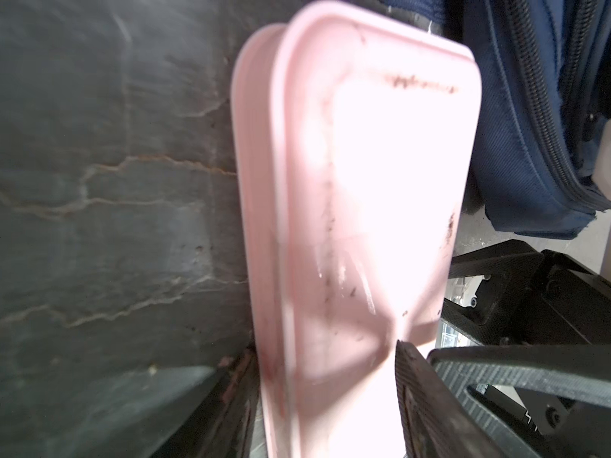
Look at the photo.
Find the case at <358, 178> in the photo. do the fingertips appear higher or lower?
lower
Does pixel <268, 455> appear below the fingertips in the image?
yes
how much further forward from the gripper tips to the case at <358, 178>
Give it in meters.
0.006 m
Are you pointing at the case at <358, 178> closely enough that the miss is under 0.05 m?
no
